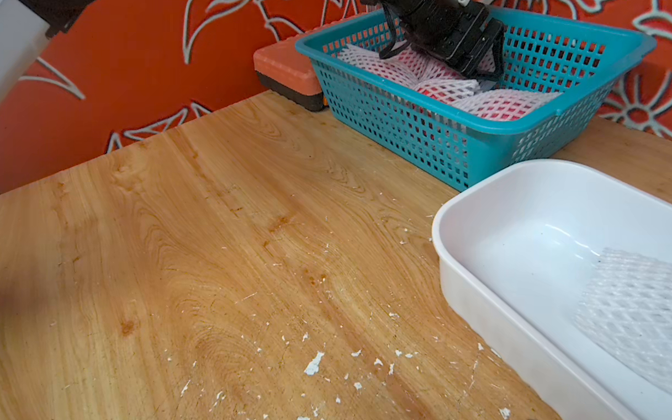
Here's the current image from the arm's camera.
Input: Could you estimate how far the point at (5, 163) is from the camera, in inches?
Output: I'd estimate 22.7 in.
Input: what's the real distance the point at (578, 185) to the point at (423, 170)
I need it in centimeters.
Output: roughly 17.5 cm
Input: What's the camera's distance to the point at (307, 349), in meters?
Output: It's roughly 0.294 m from the lens.
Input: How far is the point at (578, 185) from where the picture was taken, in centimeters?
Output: The point at (578, 185) sits about 31.8 cm away.
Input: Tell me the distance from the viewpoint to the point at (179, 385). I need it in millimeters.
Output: The camera is 284 mm from the point at (179, 385).
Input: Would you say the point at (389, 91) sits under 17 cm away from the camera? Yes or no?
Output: no
